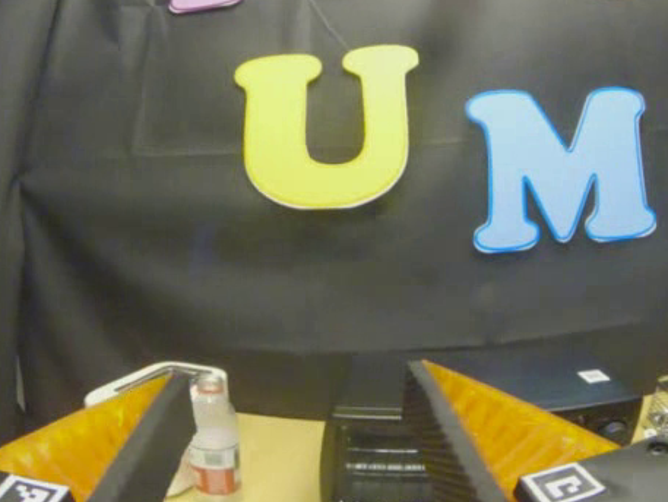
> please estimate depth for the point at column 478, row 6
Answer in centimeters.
I'd estimate 79.3 cm.
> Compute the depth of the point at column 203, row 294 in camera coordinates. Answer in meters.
Maybe 0.861 m.
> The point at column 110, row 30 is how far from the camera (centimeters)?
It's roughly 90.5 cm from the lens.
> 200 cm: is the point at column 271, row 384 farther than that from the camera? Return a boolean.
False
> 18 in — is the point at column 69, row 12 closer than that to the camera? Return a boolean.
False
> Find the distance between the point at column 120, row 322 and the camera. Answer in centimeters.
It's 89.2 cm away.
